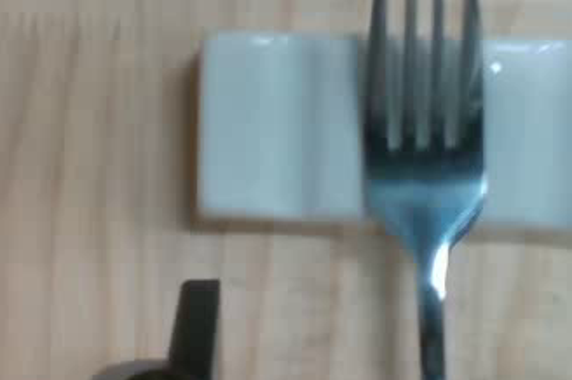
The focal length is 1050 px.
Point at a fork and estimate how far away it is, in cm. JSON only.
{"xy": [422, 115], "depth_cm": 24.4}
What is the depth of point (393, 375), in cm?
25.8
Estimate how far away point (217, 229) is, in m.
0.266
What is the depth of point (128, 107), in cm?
27.2
